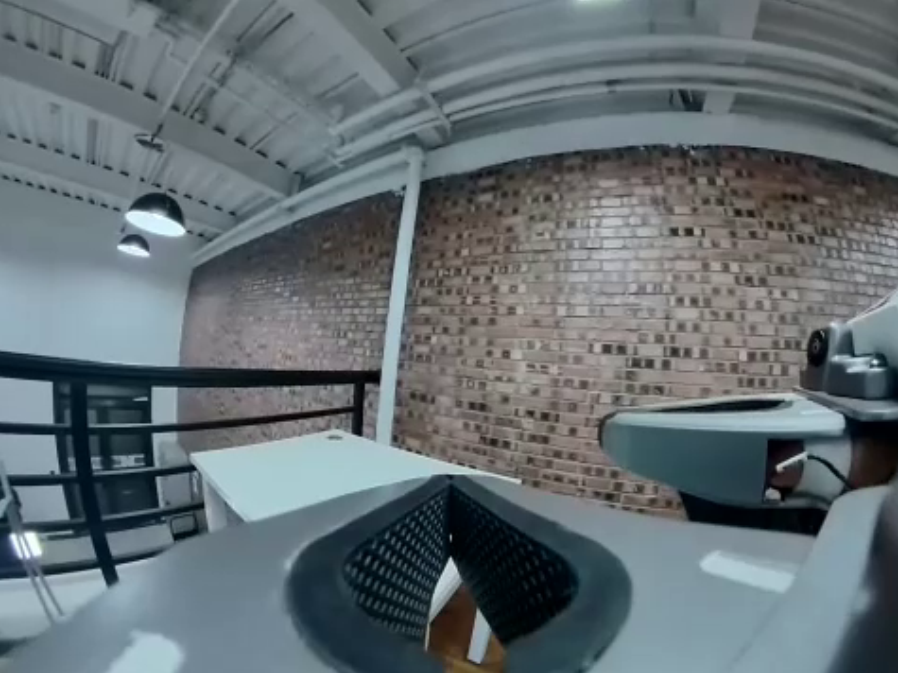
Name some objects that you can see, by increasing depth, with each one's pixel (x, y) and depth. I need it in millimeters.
white table: [259, 481], 609 mm
white pipe: [413, 188], 1771 mm

